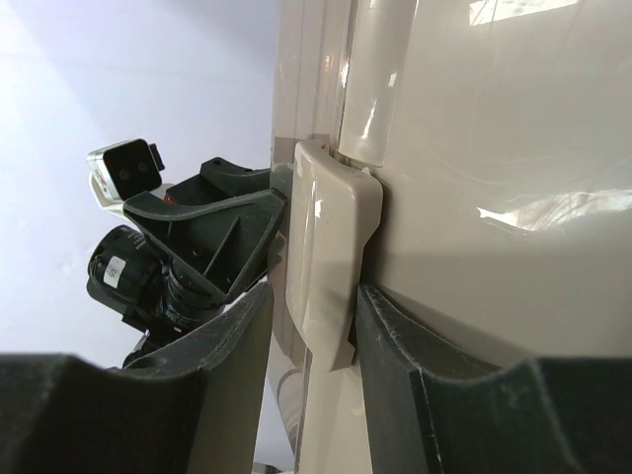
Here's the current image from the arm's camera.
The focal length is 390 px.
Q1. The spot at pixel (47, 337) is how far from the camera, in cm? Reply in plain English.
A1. From where the picture was taken, the spot at pixel (47, 337) is about 76.6cm away.

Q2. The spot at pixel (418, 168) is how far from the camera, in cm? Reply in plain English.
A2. From where the picture was taken, the spot at pixel (418, 168) is about 11.6cm away.

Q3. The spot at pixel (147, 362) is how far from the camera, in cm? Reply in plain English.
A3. From where the picture was taken, the spot at pixel (147, 362) is about 7.2cm away.

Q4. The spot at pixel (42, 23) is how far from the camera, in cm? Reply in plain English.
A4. From where the picture was taken, the spot at pixel (42, 23) is about 61.1cm away.

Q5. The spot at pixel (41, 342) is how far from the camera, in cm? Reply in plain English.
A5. From where the picture was taken, the spot at pixel (41, 342) is about 77.0cm away.

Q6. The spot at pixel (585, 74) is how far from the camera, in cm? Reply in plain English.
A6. From where the picture was taken, the spot at pixel (585, 74) is about 7.2cm away.

